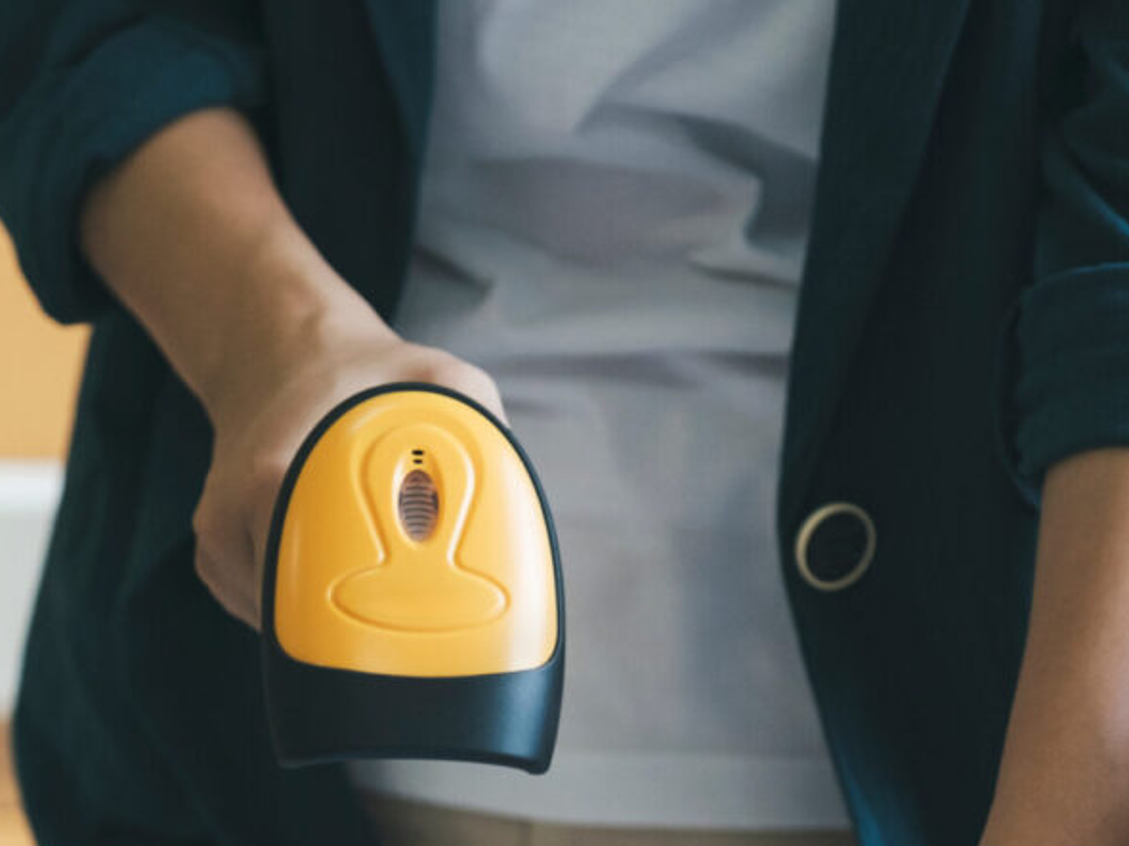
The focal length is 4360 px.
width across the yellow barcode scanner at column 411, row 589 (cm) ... 7.9
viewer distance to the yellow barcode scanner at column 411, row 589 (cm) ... 116.7
